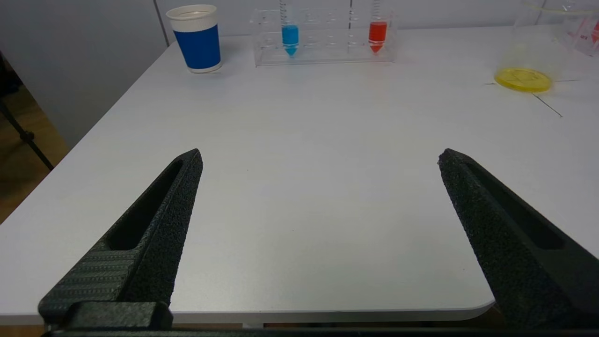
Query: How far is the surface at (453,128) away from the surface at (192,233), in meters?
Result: Around 0.320 meters, point to point.
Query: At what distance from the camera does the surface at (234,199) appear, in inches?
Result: Depth: 11.5 inches.
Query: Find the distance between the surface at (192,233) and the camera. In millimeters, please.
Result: The camera is 264 millimeters from the surface at (192,233).
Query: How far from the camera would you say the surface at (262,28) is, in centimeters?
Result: 53.3 centimeters.
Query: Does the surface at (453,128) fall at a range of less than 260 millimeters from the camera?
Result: no
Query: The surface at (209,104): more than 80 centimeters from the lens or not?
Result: no
